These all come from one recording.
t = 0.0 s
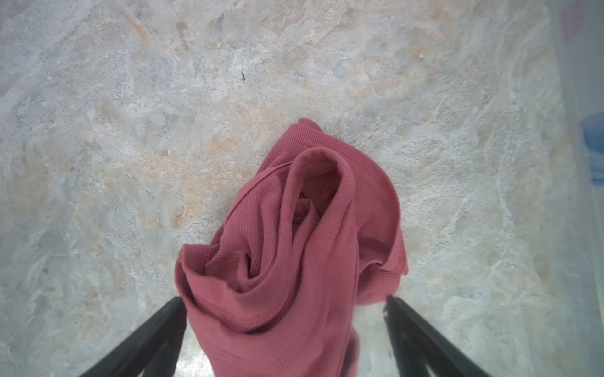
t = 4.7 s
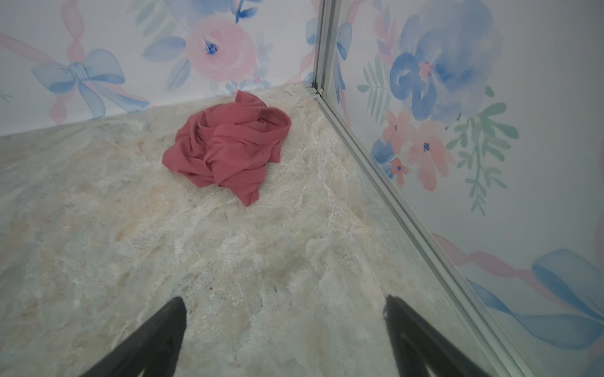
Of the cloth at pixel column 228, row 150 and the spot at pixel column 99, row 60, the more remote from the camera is the spot at pixel column 99, row 60.
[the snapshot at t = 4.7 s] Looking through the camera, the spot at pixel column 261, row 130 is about 14.3 inches away.
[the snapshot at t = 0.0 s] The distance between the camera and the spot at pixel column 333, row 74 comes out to 8.2 inches.
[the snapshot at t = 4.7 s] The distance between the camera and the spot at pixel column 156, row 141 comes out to 15.9 inches.
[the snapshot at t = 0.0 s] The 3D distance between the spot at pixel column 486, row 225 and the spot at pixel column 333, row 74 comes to 7.7 inches.
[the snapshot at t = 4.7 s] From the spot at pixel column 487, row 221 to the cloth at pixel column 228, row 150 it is 13.3 inches.
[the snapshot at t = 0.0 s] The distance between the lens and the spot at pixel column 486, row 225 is 7.7 inches.
